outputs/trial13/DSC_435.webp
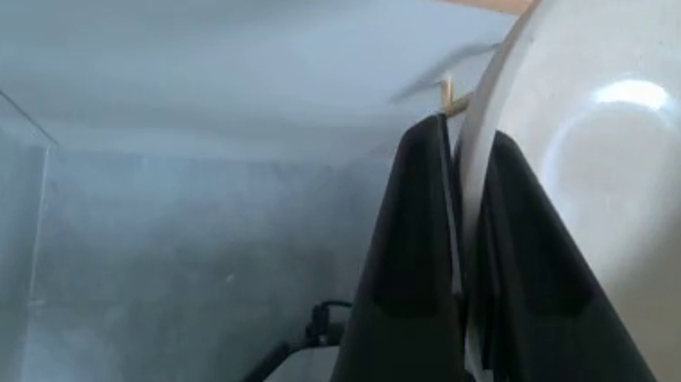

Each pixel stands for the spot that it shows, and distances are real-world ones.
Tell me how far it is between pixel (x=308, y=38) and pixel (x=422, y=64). About 9.1 cm, straight-line.
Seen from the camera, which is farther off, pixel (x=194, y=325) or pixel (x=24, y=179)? The farther one is pixel (x=194, y=325).
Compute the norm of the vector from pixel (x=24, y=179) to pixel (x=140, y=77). That's roughly 45.5 cm.
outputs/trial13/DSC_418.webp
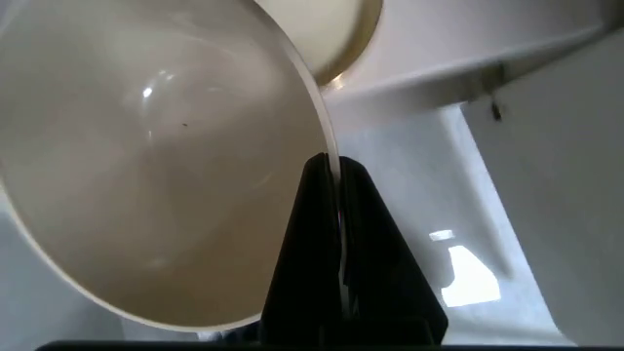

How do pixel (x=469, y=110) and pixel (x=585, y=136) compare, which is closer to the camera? It's pixel (x=585, y=136).
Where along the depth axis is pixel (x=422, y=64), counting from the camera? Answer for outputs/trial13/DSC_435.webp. It's 41.0 cm away.
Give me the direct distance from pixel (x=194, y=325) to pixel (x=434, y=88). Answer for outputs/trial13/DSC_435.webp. Looks like 66.0 cm.
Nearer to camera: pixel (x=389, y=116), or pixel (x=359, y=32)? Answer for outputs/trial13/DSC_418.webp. Should be pixel (x=359, y=32).
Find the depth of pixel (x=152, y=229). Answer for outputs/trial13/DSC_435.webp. Looks like 96.7 cm.
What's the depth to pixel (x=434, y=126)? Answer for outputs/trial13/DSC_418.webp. Roughly 64.6 cm.
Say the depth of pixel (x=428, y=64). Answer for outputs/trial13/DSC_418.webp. Its depth is about 24.6 cm.
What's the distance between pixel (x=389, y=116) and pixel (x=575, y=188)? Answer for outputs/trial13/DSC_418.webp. The distance is about 28.1 cm.
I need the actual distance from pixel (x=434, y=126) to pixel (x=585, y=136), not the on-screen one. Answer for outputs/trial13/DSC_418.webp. It's about 36.6 cm.
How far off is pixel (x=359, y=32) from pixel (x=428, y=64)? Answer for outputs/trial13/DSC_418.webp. Approximately 6.0 cm.
